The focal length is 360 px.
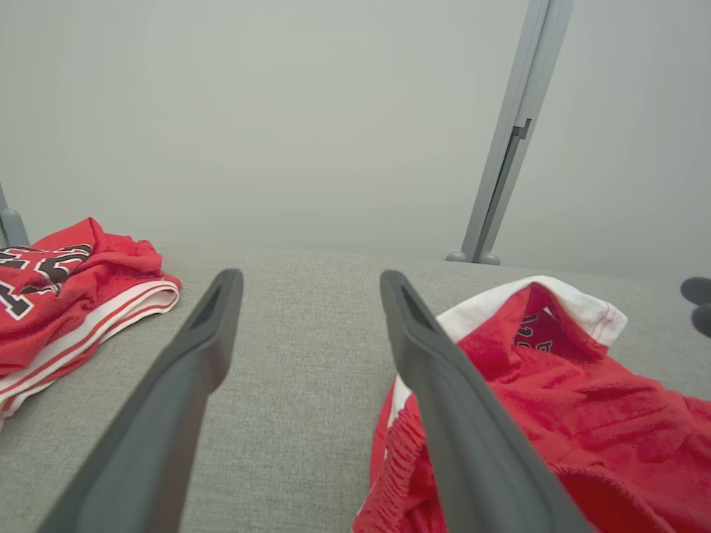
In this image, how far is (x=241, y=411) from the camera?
217 millimetres

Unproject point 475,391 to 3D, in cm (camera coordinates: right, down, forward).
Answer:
(2.2, 2.4, 7.1)

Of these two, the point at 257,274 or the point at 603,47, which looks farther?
the point at 603,47

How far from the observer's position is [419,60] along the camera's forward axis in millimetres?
574

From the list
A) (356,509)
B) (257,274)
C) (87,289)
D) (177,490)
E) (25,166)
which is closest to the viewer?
(177,490)

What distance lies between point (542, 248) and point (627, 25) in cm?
38.6

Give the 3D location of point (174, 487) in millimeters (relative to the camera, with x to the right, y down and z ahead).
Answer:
(-31, 38, 60)

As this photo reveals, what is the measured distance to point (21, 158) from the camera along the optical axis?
2.076ft

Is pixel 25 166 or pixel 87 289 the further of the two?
pixel 25 166

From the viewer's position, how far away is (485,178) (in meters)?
0.671

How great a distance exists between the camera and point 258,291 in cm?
33.1

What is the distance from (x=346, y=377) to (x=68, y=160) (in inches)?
28.56

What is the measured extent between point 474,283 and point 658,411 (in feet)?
0.645

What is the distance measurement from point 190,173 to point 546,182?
2.155 ft

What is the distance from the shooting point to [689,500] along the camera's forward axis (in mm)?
196

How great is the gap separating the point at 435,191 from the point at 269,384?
1.750 feet

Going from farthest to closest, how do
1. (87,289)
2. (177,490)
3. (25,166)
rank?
(25,166)
(87,289)
(177,490)

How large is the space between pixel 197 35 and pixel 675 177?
0.862 meters

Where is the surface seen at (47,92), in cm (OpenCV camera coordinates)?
(-54.7, -31.2, 57.5)

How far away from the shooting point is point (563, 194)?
690 millimetres

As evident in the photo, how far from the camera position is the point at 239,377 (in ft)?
0.782

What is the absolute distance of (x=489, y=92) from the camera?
600 millimetres

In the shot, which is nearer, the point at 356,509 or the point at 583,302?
the point at 356,509
